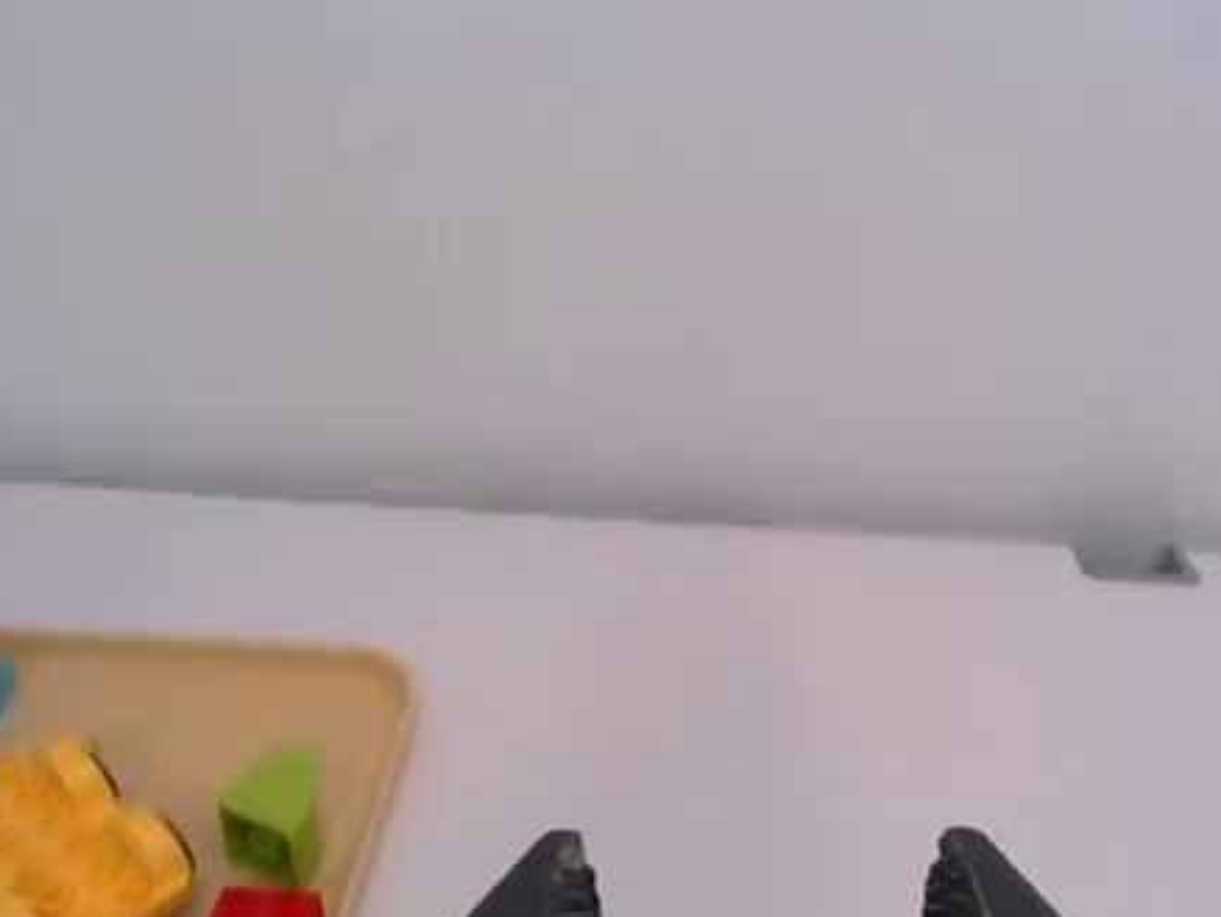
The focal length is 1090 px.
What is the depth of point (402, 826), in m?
0.408
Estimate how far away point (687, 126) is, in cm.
51.1
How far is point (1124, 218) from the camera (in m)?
0.539
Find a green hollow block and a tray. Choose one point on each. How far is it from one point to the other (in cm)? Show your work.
Green hollow block: pixel (266, 806), depth ≈ 37.2 cm
Tray: pixel (179, 709), depth ≈ 44.5 cm
Gap in the image plane ≈ 7.1 cm
Depth gap = 44.5 − 37.2 = 7.3 cm
Total distance = √(gap in the image plane² + depth gap²) = √(7.1² + 7.3²) = 10.2 cm
